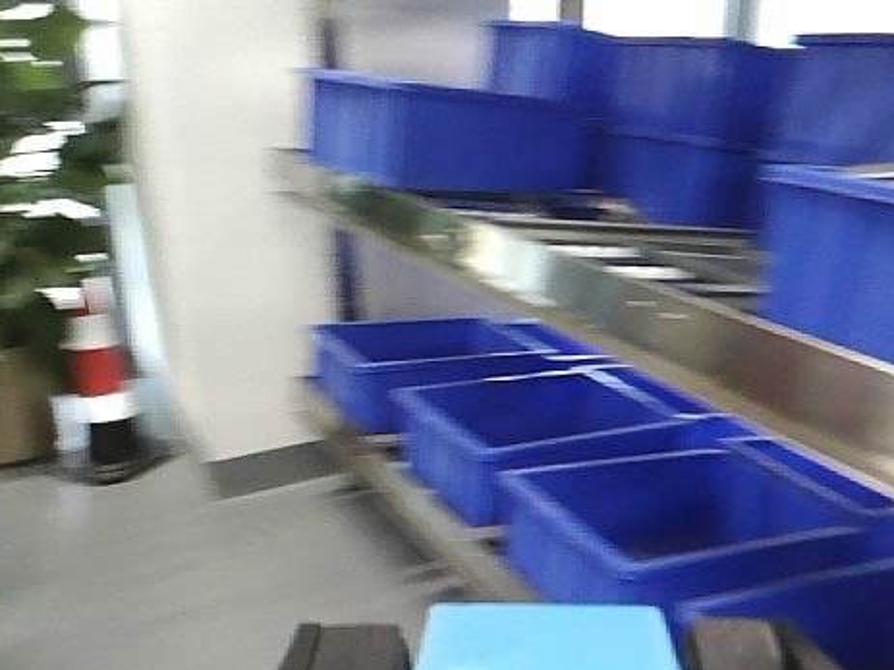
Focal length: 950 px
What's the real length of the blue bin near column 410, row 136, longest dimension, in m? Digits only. 0.53
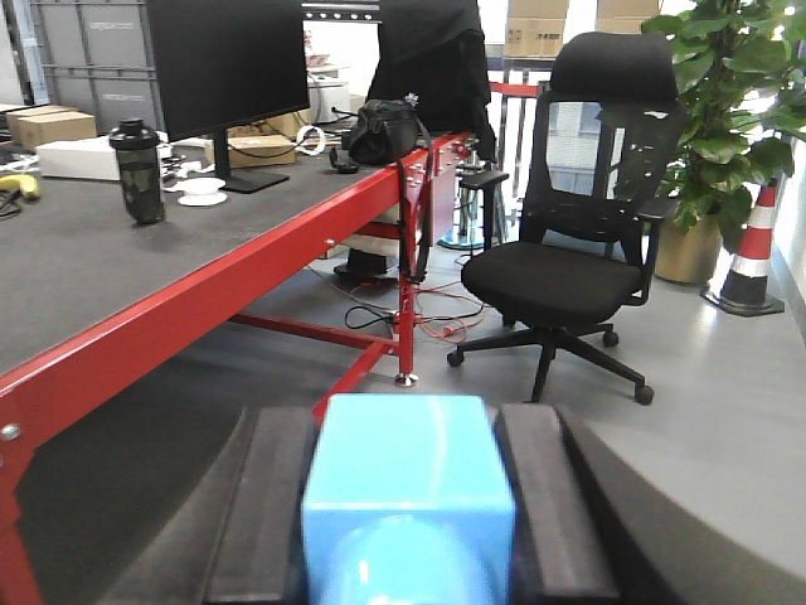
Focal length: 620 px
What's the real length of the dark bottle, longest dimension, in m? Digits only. 0.20
